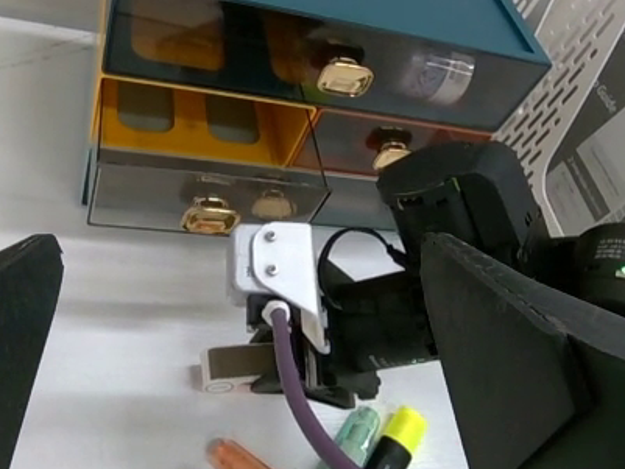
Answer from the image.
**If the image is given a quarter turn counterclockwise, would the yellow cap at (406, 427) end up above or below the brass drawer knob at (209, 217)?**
above

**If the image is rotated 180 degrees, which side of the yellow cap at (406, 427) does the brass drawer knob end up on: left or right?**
right

